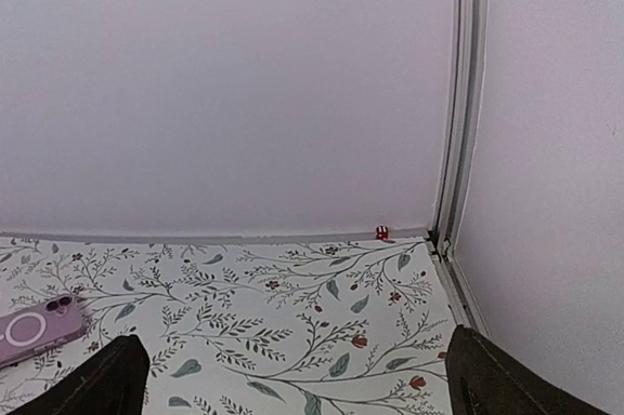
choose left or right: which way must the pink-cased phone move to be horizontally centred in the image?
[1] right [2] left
1

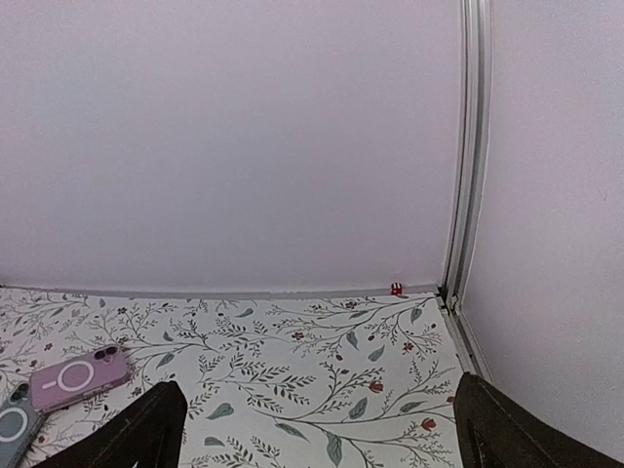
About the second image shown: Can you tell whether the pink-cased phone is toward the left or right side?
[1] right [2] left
2

